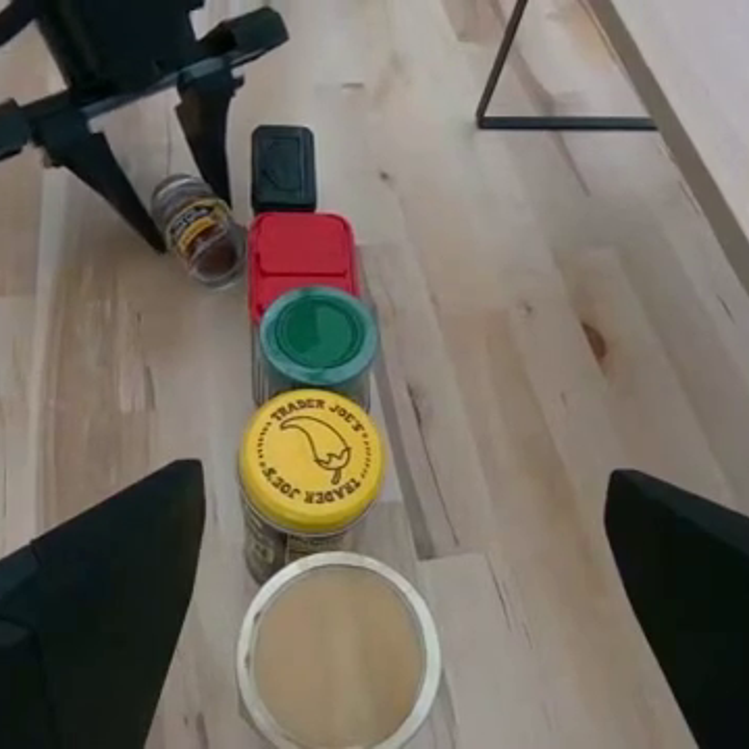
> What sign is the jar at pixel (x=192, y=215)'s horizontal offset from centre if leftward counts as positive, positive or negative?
positive
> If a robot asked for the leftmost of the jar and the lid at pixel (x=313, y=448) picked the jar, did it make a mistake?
no
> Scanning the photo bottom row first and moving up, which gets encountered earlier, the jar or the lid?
the lid
